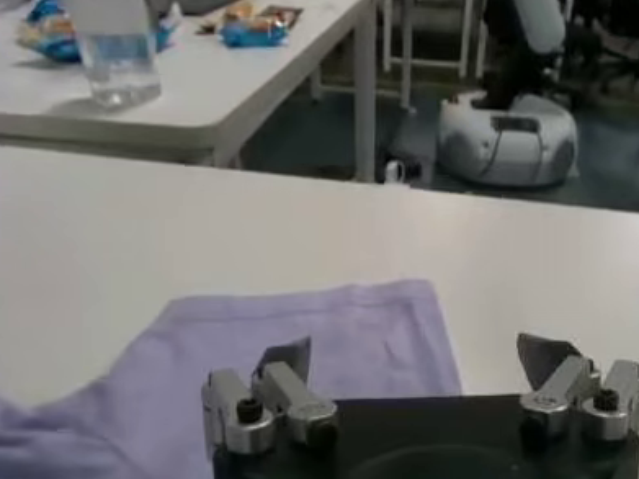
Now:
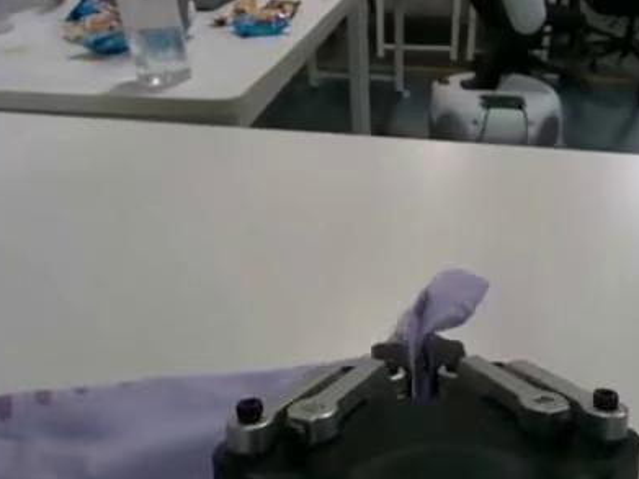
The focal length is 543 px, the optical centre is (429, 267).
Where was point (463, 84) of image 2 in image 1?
[473, 103]
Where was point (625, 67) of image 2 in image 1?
[638, 90]
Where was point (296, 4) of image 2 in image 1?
[297, 12]
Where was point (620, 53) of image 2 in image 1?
[633, 75]
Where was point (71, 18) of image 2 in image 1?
[30, 19]
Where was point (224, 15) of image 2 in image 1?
[213, 21]
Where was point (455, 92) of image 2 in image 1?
[465, 112]
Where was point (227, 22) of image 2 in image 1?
[216, 29]
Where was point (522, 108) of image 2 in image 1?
[536, 132]
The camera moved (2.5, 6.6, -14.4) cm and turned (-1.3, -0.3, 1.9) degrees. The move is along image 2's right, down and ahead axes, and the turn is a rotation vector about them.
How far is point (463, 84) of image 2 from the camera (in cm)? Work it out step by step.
In image 1: (473, 103)
Lens distortion: small
Corrected for the turn = (473, 103) rotated by (1.3, 0.3, -1.9) degrees = (470, 88)
Shift in x = 470 - 463 = 7 px, too small to triangulate
Depth ~ 238.6 cm
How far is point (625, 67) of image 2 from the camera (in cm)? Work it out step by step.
In image 1: (638, 90)
Lens distortion: small
Corrected for the turn = (638, 90) rotated by (1.3, 0.3, -1.9) degrees = (637, 69)
Shift in x = 637 - 625 = 12 px
Pixels from centre = 637 - 429 = 208 px
Depth = (focal length * move right - pixels from centre * move ahead) / shift = (543 * 2.5 - 208 * (-14.4)) / 12 = (1357.5 - (-2995.2)) / 12 = 4352.7 / 12 = 362.7 cm
